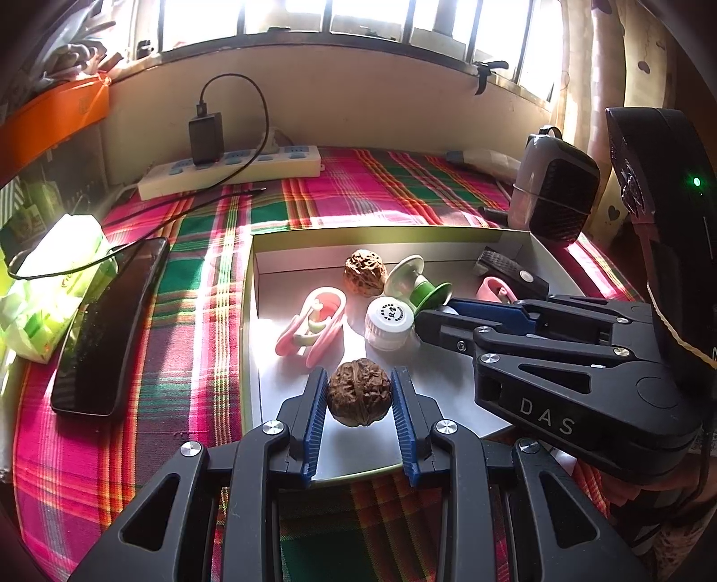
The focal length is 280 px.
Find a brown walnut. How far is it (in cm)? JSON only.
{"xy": [358, 398], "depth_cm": 10.4}
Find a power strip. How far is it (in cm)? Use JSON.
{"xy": [257, 171], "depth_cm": 29.8}
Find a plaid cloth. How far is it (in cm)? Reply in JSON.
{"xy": [349, 192], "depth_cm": 30.2}
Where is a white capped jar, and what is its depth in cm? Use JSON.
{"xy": [389, 323], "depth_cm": 14.9}
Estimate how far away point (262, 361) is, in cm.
14.3
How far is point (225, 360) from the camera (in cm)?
14.3
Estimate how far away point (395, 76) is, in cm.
35.4
